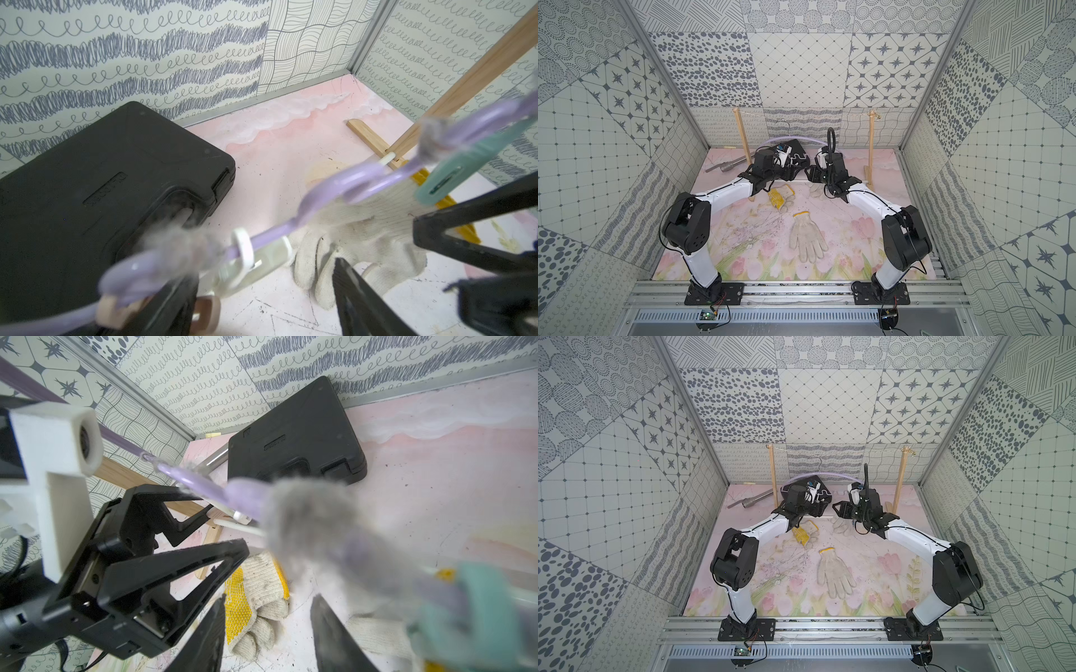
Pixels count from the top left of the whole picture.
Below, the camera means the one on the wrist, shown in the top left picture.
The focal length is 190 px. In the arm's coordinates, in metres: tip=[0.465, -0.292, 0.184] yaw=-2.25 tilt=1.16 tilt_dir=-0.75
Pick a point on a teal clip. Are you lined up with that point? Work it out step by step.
Teal clip: pixel (448, 177)
Where the gripper would land if it went straight down: (242, 303)
Offset right in the picture: about 0.127 m
Offset up in the picture: about 0.055 m
Picture right, in the arm's axes = (cos(yaw), sin(yaw)) = (cos(-2.25), sin(-2.25)) = (-0.628, -0.778)
Picture up, in the arm's axes = (-sin(yaw), cos(yaw)) = (0.778, -0.628)
Move = offset right * picture right + offset up * picture up = 0.127 * (-0.628, -0.778) + 0.055 * (0.778, -0.628) = (-0.037, -0.133) m
Target = tip + move = (0.465, -0.292) + (-0.037, -0.133) = (0.428, -0.425) m
Distance to move = sqrt((-0.037)^2 + (-0.133)^2) = 0.138 m
Lined up (within 0.02 m)? 0.138 >= 0.02, so no
